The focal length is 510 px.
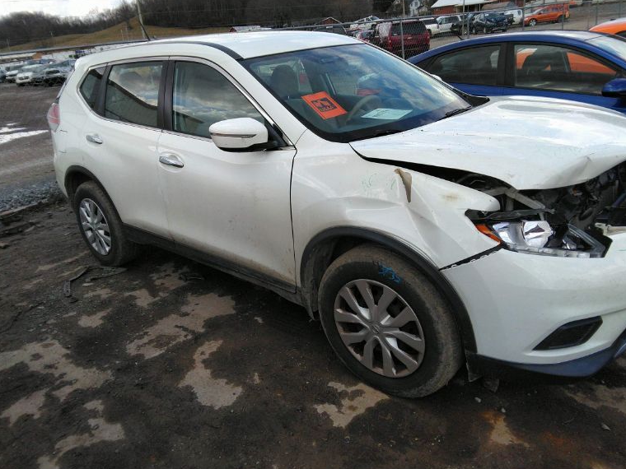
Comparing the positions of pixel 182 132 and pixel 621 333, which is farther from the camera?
pixel 182 132

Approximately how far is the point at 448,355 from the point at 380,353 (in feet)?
1.35

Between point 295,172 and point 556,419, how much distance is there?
1.71 m

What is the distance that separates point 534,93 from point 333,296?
3396mm

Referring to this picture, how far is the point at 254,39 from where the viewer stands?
3.31 metres

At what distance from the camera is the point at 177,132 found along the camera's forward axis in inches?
129

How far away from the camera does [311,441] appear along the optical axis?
7.71ft

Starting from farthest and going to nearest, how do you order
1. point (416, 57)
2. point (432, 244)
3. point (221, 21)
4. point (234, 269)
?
point (221, 21), point (416, 57), point (234, 269), point (432, 244)

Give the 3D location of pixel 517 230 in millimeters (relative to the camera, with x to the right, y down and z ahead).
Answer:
(845, -16, 2083)

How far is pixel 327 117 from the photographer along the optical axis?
9.11 feet

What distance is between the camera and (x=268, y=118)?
2769 millimetres

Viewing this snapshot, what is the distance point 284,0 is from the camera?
42196 millimetres

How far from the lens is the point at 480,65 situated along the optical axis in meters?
5.20

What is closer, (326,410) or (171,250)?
(326,410)

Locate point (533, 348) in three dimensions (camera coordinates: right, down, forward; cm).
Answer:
(90, 47, 208)

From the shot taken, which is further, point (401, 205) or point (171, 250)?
point (171, 250)

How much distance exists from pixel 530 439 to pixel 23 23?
38.6 meters

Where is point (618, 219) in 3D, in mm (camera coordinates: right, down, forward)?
(1541, -77, 2535)

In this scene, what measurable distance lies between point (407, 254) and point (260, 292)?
1.79m

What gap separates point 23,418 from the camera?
2671 millimetres

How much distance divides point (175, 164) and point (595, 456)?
8.89ft

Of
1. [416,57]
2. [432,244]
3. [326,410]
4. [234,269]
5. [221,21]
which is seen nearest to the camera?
[432,244]

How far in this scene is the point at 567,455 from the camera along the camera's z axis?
215cm
